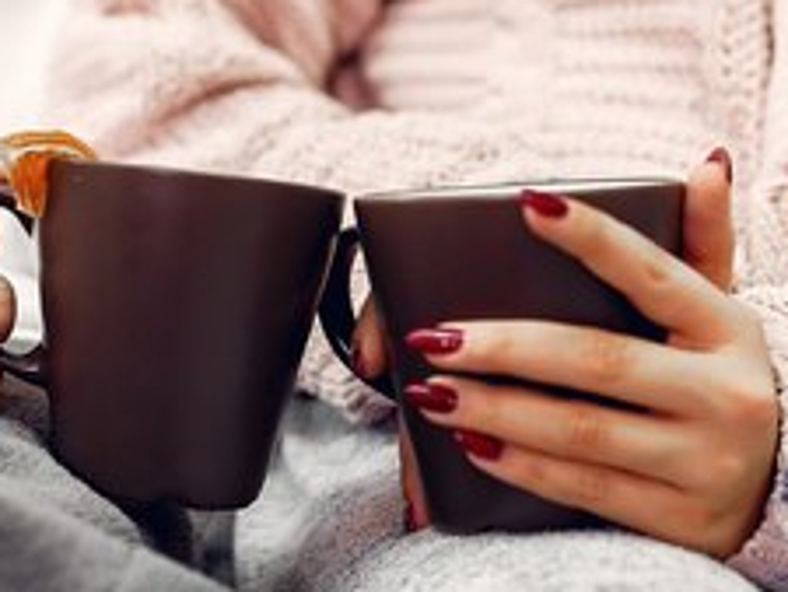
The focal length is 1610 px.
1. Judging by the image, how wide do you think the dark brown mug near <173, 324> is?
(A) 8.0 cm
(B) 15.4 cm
A
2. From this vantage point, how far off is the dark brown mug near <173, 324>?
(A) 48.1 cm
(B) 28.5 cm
A
